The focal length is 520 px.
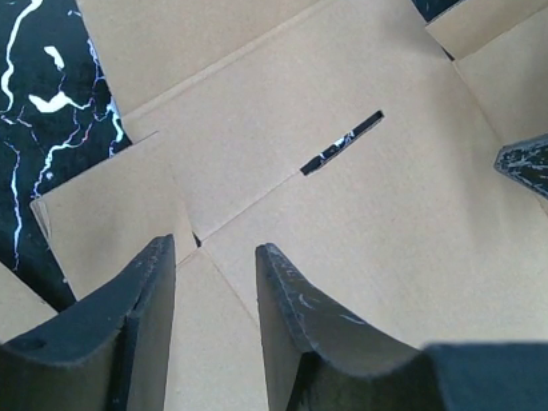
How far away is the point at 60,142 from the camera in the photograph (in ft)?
0.676

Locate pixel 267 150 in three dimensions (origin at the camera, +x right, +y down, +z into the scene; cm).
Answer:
(-0.4, -2.6, 24.6)

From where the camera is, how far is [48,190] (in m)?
0.201

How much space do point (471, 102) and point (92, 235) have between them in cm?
22.4

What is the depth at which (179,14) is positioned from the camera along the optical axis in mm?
217

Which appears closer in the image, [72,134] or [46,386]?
[46,386]

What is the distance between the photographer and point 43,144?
203 mm

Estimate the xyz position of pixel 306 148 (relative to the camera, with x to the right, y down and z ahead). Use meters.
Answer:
(0.015, -0.028, 0.254)

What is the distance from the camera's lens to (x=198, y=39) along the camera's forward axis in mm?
230

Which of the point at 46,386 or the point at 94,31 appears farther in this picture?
the point at 94,31

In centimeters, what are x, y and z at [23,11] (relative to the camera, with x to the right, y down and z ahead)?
(-10.6, -8.2, 20.7)

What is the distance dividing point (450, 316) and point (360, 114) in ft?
0.370

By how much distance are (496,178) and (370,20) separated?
0.371ft

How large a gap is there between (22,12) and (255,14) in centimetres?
10.5

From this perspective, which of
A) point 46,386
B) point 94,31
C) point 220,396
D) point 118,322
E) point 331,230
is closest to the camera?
point 46,386

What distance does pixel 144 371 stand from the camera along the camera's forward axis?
0.285ft

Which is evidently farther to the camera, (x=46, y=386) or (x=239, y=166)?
(x=239, y=166)

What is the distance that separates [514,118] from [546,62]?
0.034 metres

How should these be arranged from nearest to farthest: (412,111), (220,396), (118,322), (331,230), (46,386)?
(46,386)
(118,322)
(220,396)
(331,230)
(412,111)

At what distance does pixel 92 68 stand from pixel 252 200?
0.300ft

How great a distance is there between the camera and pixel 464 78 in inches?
12.00

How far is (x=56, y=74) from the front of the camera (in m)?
0.209

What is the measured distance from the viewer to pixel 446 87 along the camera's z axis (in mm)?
298
